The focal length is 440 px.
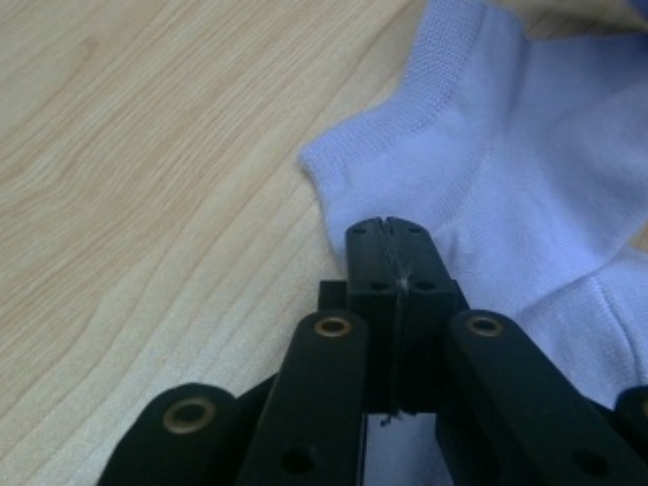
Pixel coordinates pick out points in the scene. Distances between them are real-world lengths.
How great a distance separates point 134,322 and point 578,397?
0.108 m

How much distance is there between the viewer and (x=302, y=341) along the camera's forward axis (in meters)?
0.067

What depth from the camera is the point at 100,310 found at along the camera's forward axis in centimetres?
12.5

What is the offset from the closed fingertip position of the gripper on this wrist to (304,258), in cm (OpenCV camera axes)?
(-2.0, -0.3, 0.8)

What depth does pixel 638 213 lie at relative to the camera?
0.299ft

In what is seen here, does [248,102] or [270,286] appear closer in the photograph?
[270,286]

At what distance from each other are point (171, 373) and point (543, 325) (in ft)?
0.292

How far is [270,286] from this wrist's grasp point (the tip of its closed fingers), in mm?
30

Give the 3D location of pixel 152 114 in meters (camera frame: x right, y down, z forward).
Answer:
(-0.059, -0.044, 0.154)

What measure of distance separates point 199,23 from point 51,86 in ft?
0.199

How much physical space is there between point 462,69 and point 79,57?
14.6cm

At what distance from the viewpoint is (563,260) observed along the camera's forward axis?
0.295 ft

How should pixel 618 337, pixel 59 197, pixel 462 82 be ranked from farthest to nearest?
pixel 59 197
pixel 462 82
pixel 618 337

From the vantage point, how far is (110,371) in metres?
0.117

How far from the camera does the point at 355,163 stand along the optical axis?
0.114m

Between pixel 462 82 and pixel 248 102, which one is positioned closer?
pixel 462 82

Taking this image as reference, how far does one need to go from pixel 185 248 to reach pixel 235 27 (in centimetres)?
9.1

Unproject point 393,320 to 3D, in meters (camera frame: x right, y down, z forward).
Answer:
(0.012, 0.013, 0.075)

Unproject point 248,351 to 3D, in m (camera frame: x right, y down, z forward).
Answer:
(-0.019, 0.027, 0.112)

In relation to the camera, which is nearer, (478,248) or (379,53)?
(478,248)

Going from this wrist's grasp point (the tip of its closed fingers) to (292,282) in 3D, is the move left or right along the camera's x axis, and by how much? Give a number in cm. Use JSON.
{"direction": "left", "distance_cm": 2.3}

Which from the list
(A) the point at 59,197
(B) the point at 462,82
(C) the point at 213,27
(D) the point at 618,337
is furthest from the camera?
(C) the point at 213,27

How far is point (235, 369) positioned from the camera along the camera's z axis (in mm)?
111

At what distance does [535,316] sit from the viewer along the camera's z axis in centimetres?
8.7

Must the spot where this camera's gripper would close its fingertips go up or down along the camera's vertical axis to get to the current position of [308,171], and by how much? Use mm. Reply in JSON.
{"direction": "up", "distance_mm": 29}

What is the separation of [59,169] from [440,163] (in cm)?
12.5

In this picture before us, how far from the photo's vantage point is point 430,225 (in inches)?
4.03
